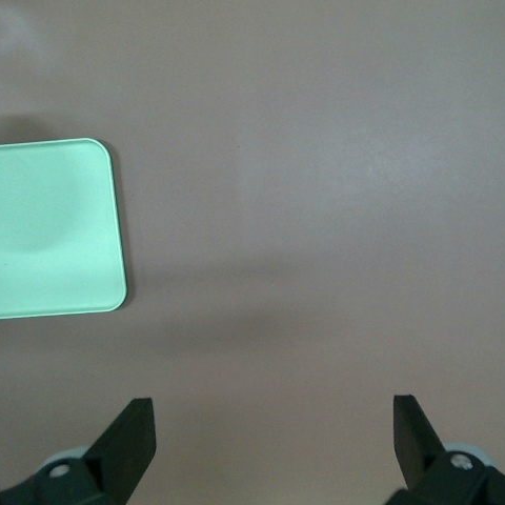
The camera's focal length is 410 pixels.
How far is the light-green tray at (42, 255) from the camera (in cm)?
63.9
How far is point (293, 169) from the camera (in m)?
0.615
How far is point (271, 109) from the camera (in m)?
0.605
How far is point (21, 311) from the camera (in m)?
0.644
